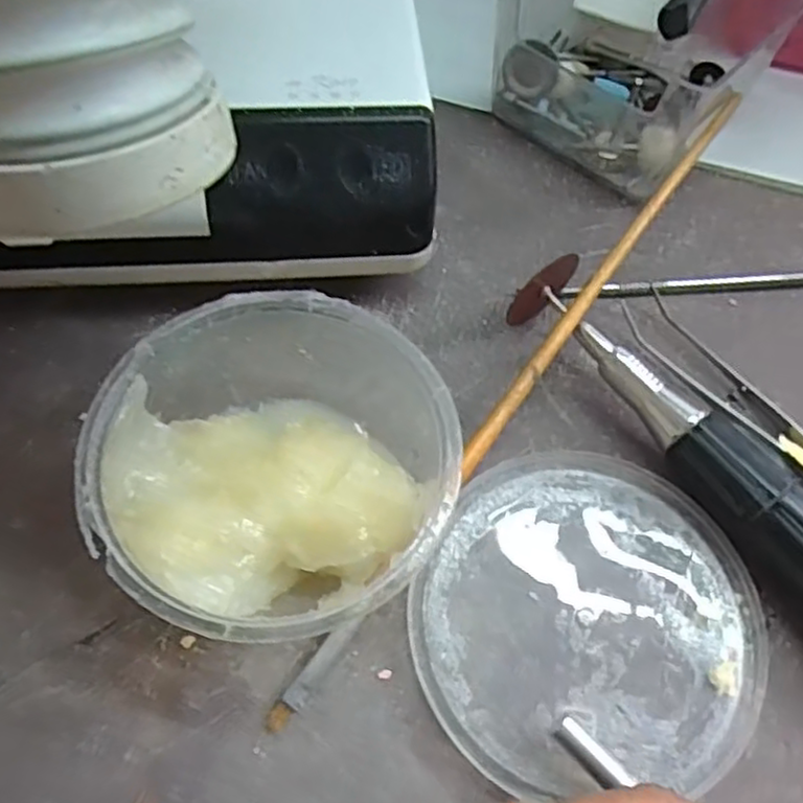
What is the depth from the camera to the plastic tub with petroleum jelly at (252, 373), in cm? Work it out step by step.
Edges: (73, 463), (460, 463)
Actual span parallel to the image plane ≈ 11.7 cm
Span in pixels = 460 - 73 = 387 px
Focal length ≈ 750 px
Distance from the camera = focal length * actual span / span in pixels = 750 * 11.7 / 387 = 22.7 cm
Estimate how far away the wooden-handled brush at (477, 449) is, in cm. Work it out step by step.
Edges: (738, 96), (268, 731)
Actual span parallel to the image plane ≈ 26.2 cm
Span in pixels = sqrt((738 - 268)^2 + (731 - 96)^2) = 790 px
Distance from the camera = focal length * actual span / span in pixels = 750 * 26.2 / 790 = 24.9 cm
